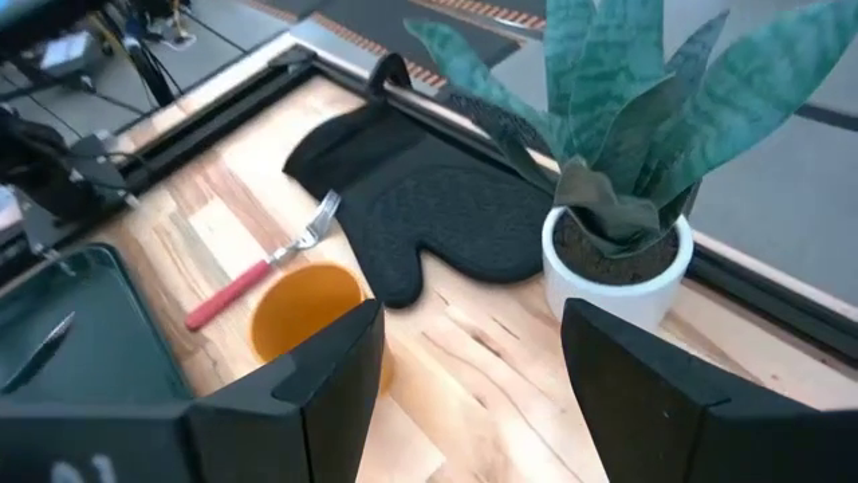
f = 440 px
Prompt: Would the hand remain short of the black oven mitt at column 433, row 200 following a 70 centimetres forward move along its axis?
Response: No

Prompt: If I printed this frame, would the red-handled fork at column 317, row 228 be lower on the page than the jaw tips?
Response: No

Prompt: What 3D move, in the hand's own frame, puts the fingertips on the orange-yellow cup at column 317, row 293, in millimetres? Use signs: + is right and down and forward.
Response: -94, 88, 187

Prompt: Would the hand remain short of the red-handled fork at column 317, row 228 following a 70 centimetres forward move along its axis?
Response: No

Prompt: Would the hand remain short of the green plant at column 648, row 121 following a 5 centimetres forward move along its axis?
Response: Yes

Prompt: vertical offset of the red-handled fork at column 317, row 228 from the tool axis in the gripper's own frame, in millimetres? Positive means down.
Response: 90

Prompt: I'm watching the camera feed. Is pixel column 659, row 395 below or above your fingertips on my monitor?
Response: Below

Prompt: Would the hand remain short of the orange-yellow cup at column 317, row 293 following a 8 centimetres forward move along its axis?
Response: Yes

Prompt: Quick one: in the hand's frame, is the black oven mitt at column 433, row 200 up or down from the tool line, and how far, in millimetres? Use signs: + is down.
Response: 56

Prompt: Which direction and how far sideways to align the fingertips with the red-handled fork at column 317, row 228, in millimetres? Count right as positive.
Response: -133

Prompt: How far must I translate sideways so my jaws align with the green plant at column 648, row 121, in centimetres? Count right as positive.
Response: 8.7

